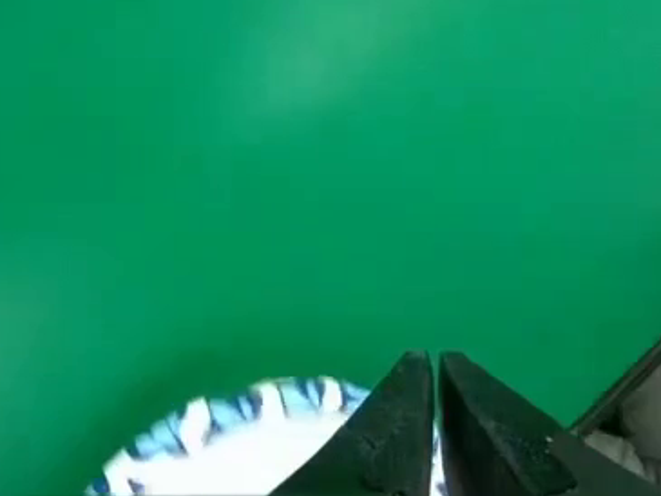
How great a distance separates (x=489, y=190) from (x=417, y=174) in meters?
0.041

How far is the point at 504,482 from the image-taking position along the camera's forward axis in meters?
0.064

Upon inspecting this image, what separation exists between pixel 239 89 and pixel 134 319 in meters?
0.101

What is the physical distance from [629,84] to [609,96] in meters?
0.014

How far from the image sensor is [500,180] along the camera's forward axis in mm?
282

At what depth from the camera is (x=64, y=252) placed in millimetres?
230

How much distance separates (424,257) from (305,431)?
101 mm

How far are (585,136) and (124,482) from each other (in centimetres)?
26.1

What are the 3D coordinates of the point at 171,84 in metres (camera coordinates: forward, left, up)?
(0.228, 0.059, 0.061)

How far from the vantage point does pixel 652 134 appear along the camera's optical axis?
0.305m

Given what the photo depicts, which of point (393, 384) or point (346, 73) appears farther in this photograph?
point (346, 73)

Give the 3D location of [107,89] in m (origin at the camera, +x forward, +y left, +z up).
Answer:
(0.222, 0.080, 0.057)

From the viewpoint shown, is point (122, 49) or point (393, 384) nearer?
point (393, 384)

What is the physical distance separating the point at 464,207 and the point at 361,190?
54mm

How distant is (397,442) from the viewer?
6.7cm

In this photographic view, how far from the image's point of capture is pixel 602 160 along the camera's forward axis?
0.977ft

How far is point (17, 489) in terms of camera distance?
0.800 feet

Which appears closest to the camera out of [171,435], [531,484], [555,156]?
[531,484]

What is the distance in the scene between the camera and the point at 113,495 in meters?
0.212

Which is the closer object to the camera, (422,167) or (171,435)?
(171,435)

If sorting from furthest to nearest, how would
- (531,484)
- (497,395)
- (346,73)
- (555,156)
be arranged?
(555,156), (346,73), (497,395), (531,484)

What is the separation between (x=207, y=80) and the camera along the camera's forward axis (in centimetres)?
23.1

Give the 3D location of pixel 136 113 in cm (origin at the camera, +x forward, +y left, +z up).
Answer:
(22.6, 7.1, 5.0)
